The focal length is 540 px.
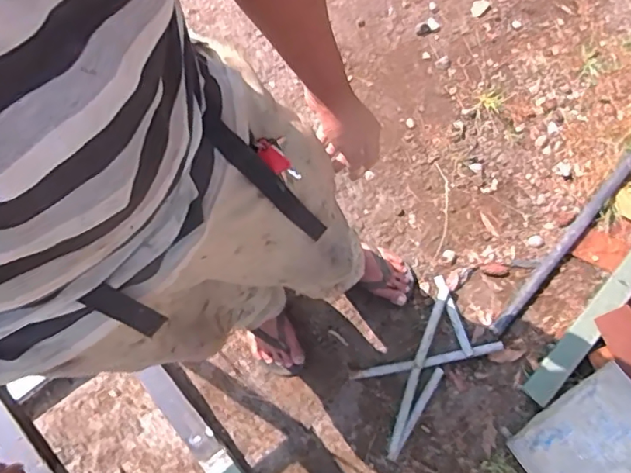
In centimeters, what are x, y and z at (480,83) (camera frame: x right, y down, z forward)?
(42.0, -39.1, 134.0)

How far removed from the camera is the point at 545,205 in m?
1.270

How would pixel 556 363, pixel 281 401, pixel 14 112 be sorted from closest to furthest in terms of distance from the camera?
pixel 14 112 → pixel 556 363 → pixel 281 401

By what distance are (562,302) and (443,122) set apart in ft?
1.708

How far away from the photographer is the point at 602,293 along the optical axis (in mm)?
1160

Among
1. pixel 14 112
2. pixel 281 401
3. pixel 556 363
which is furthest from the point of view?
pixel 281 401

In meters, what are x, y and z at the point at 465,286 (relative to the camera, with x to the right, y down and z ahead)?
(0.354, 0.118, 1.241)

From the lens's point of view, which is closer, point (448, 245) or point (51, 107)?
point (51, 107)

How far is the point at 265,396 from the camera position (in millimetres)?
1235

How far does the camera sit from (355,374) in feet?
4.024

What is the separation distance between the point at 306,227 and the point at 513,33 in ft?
3.379

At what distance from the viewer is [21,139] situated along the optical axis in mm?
233

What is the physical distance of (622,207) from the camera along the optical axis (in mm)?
1238

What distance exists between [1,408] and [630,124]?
4.587ft

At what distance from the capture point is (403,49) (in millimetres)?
1404

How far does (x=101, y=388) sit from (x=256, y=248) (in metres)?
0.836

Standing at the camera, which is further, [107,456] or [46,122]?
[107,456]

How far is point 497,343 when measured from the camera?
118.7 cm

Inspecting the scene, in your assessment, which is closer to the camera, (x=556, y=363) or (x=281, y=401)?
(x=556, y=363)

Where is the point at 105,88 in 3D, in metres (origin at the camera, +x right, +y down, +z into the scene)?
(-0.096, -0.068, 0.254)

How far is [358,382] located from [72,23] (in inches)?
43.37

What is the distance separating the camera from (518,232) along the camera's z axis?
1246mm

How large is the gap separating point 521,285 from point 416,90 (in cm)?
56.2
